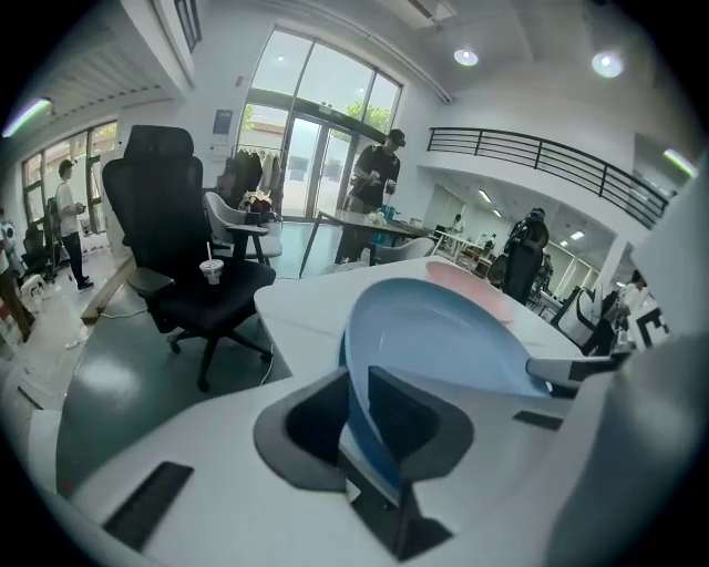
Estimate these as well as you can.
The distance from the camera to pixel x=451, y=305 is 17 cm.
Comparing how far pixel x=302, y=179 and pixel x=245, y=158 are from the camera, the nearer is pixel x=245, y=158.
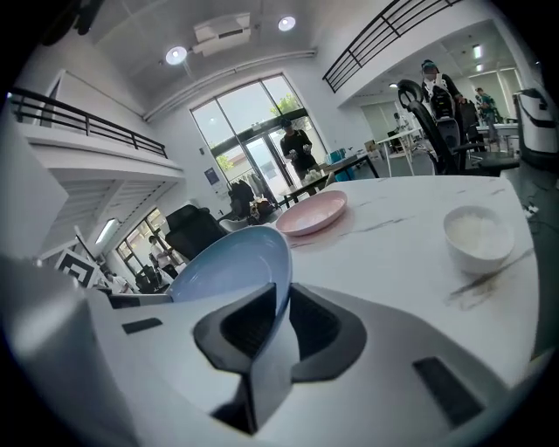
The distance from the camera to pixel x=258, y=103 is 347 cm.
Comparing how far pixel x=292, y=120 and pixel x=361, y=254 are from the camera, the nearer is pixel x=361, y=254.
